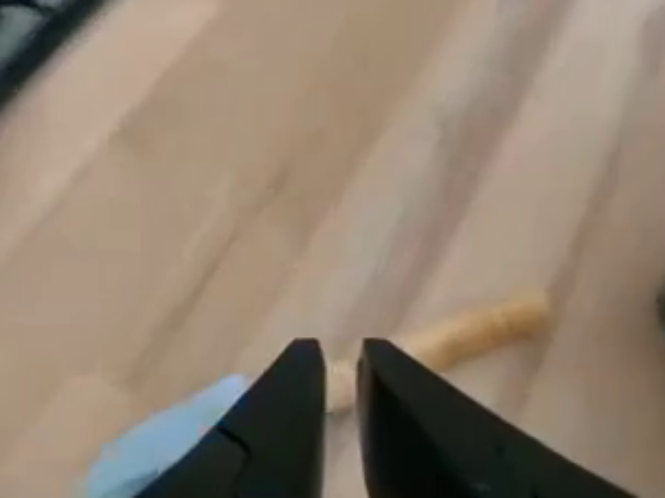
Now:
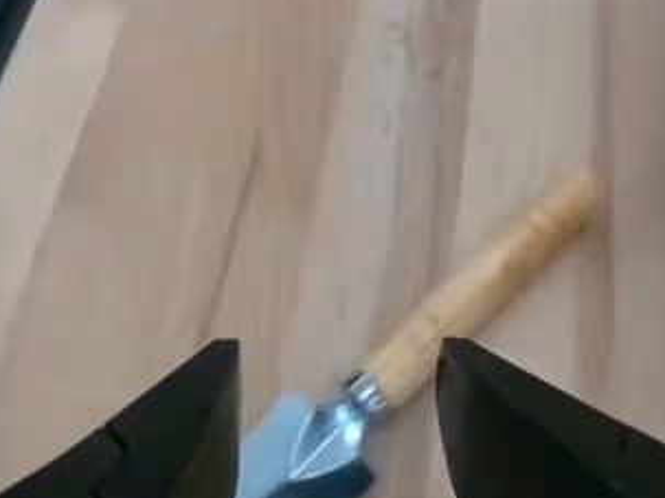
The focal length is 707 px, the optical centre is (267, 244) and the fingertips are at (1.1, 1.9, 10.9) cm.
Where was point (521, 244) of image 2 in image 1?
[471, 328]
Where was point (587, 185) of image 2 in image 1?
[542, 302]
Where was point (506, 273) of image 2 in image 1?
[446, 347]
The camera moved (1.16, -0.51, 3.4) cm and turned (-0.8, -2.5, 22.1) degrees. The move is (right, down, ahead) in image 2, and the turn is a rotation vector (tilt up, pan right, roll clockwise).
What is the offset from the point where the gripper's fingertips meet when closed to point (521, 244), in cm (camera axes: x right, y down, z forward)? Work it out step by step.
Match in image 1: (471, 328)
Lens distortion: small
With the camera's turn undone = (471, 328) rotated by (0.8, 2.5, -22.1) degrees = (519, 229)
Disparity in y = 229 - 244 = -15 px
Pixels from centre = 229 - 244 = -15 px
Depth = (focal length × move down - pixels from centre × move ahead) / disparity = (707 × (-0.51) - (-15) × 3.4) / (-15) = (-360.57 - (-51)) / (-15) = -309.57 / (-15) = 20.6 cm
Right of the camera = (x - centre x) × depth / focal length = (521 - 267) × 20.6 / 707 = 7.4 cm
Down from the camera = (y - centre y) × depth / focal length = (244 - 244) × 20.6 / 707 = 0.0 cm
Offset = (right, down, depth) - fingertips = (7.4, 0.0, 20.6) - (1.1, 1.9, 10.9) = (6.3, -1.9, 9.7) cm
Between the fingers? no
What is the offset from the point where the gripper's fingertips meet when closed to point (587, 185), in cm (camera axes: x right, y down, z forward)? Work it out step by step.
Match in image 1: (542, 302)
Lens distortion: small, but the shift is too small to rely on once the turn is undone
Depth ≈ 21.9 cm
Right of the camera = (x - centre x) × depth / focal length = (587 - 267) × 21.9 / 707 = 9.9 cm
Down from the camera = (y - centre y) × depth / focal length = (185 - 244) × 21.9 / 707 = -1.8 cm
Offset = (right, down, depth) - fingertips = (9.9, -1.8, 21.9) - (1.1, 1.9, 10.9) = (8.8, -3.7, 11.0) cm
Between the fingers? no
